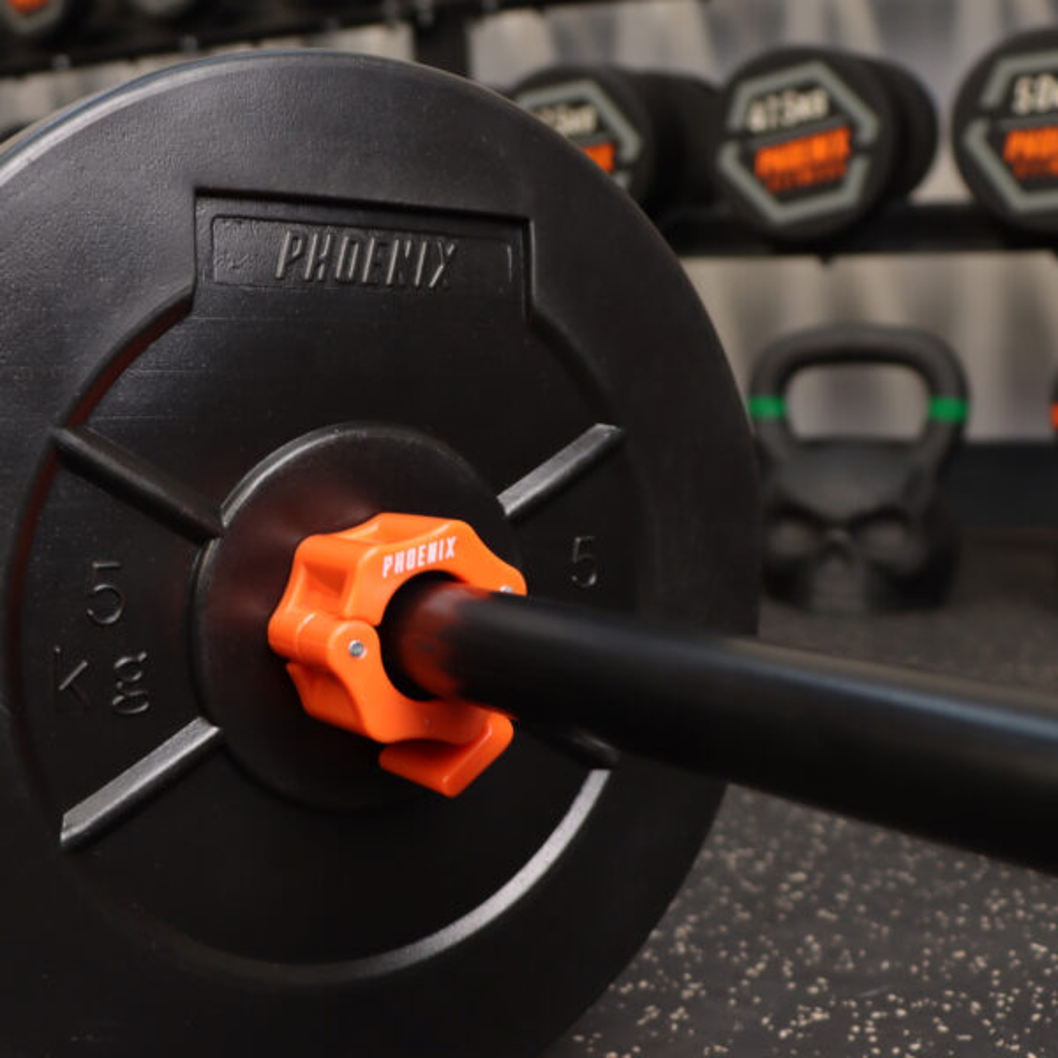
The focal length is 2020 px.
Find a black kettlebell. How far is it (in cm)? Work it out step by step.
Position in the image: (856, 480)
Opposite edges: (856, 325), (856, 610)
Span in pixels = 610 - 325 = 285 px
Actual span ≈ 24.3 cm
Distance = focal length · actual span / span in pixels = 2020 · 24.3 / 285 = 172.2 cm
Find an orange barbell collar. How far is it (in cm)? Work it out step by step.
Position in the image: (353, 648)
Opposite edges: (346, 531), (438, 792)
Span in pixels = √((438 - 346)² + (792 - 531)²) = 277 px
Actual span ≈ 12.8 cm
Distance = focal length · actual span / span in pixels = 2020 · 12.8 / 277 = 93.3 cm
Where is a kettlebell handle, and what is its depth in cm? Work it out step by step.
Position in the image: (861, 351)
Opposite edges: (752, 378), (965, 383)
Span in pixels = √((965 - 752)² + (383 - 378)²) = 213 px
Actual span ≈ 18.5 cm
Distance = focal length · actual span / span in pixels = 2020 · 18.5 / 213 = 175.4 cm
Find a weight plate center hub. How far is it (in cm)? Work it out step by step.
Position in the image: (263, 573)
Opposite edges: (253, 771), (369, 429)
Span in pixels = √((369 - 253)² + (771 - 429)²) = 361 px
Actual span ≈ 17.0 cm
Distance = focal length · actual span / span in pixels = 2020 · 17.0 / 361 = 95.1 cm
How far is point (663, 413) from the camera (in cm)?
100.9
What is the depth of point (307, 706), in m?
0.945
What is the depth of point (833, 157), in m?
1.753
